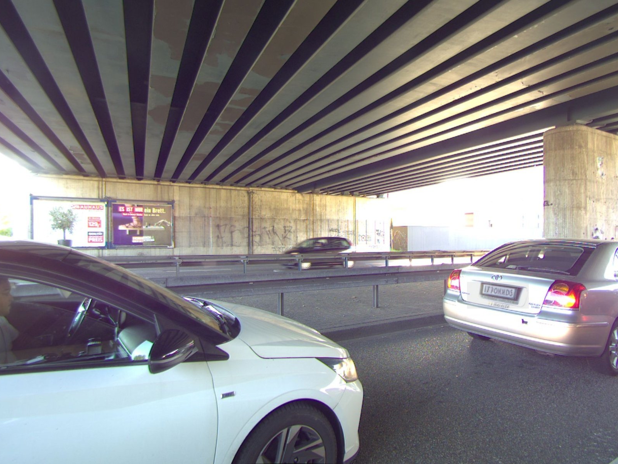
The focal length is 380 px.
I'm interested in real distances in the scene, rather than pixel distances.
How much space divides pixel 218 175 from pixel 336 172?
27.7ft

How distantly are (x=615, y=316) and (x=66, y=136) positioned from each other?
55.8 ft

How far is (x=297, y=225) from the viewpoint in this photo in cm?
2964

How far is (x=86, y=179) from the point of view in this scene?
21.8m

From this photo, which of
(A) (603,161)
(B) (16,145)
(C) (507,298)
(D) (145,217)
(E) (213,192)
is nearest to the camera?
(C) (507,298)

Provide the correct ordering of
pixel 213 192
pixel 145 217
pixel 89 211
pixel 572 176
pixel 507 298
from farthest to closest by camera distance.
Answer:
1. pixel 213 192
2. pixel 145 217
3. pixel 89 211
4. pixel 572 176
5. pixel 507 298

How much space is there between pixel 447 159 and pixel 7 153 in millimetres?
21870

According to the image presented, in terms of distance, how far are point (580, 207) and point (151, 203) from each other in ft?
71.5

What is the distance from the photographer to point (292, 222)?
2941 centimetres

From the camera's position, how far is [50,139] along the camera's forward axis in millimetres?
16640

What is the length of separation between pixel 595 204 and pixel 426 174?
554 inches

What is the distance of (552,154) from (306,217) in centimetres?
1926

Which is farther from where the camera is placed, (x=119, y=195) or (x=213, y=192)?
(x=213, y=192)

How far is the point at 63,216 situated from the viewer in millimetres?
21161

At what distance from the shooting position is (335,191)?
31.9 m

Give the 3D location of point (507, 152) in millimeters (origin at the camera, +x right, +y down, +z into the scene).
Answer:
(9452, -3630, 18556)

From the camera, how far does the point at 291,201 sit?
29328mm

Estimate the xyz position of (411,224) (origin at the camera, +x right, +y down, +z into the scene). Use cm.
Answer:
(992, -74, 3749)

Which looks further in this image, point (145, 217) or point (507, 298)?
point (145, 217)

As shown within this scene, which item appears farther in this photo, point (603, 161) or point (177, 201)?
point (177, 201)

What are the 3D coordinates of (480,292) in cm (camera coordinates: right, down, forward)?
(205, 69, 464)

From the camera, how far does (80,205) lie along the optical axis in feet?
71.0

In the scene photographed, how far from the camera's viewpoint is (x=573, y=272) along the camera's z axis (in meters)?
4.26
